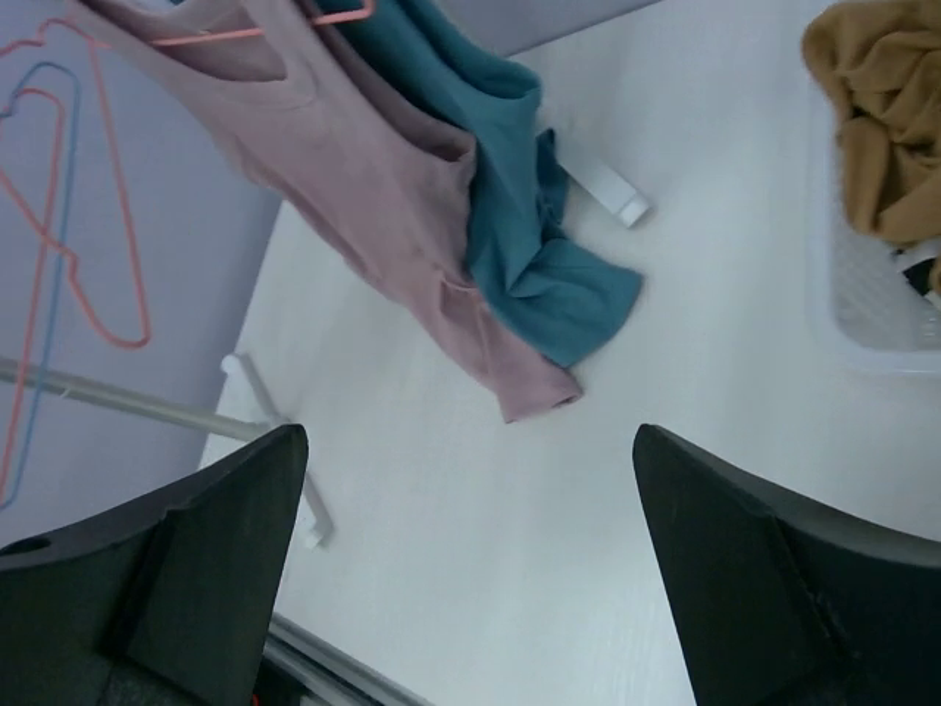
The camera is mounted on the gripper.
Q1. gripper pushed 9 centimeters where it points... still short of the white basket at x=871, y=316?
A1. yes

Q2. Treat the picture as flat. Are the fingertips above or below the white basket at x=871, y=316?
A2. below

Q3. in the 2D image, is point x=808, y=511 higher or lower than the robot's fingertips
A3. lower

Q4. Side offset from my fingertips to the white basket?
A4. right by 24.2 centimeters

